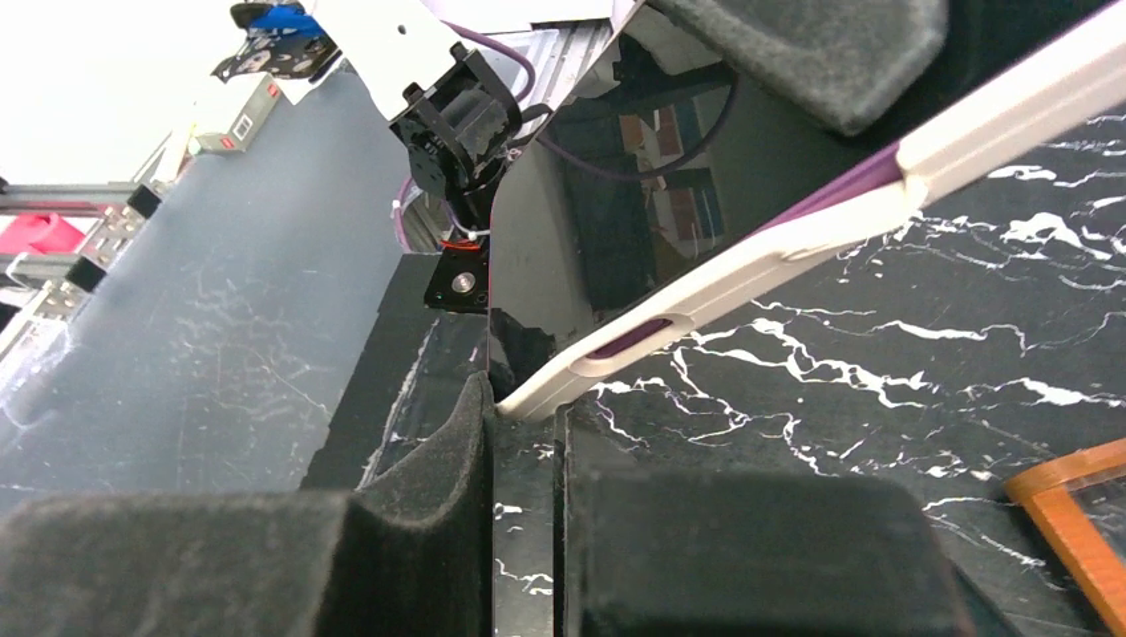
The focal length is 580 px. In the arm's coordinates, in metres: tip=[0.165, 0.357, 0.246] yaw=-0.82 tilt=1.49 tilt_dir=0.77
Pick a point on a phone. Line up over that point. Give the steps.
Phone: at (681, 193)
Going straight down, the gripper lands at: (533, 392)
Error right in the image ≈ 0.041 m
Error up in the image ≈ -0.001 m
Image right, in the arm's axes = (cos(yaw), sin(yaw)) = (cos(-0.82), sin(-0.82)) = (0.682, -0.731)
Image up, in the arm's axes = (-sin(yaw), cos(yaw)) = (0.731, 0.682)
Move = error right × image right + error up × image up = 0.041 × (0.682, -0.731) + (-0.001) × (0.731, 0.682) = (0.027, -0.031) m
Goal = tip + move = (0.165, 0.357) + (0.027, -0.031) = (0.192, 0.326) m
Length of the move = √(0.027² + (-0.031)²) = 0.041 m
Lined up before moving (within 0.02 m)? 0.041 ≥ 0.02, so no
